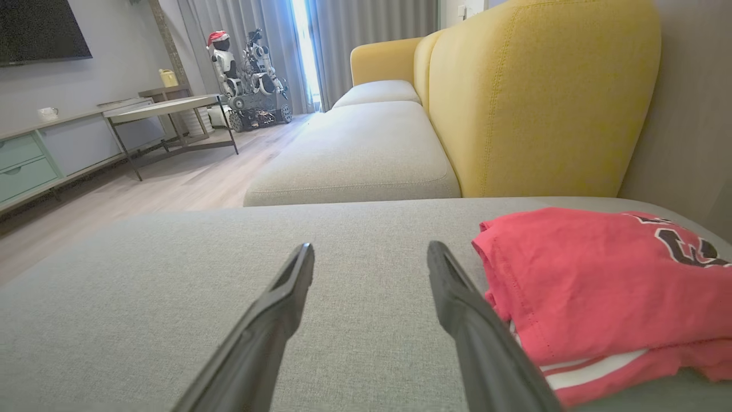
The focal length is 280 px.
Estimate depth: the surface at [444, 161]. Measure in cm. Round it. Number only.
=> 74
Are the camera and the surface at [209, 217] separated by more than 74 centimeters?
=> No.
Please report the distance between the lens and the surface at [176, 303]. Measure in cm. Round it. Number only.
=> 32
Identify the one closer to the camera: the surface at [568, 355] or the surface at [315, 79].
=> surface at [568, 355]
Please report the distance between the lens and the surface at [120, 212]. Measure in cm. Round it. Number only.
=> 157
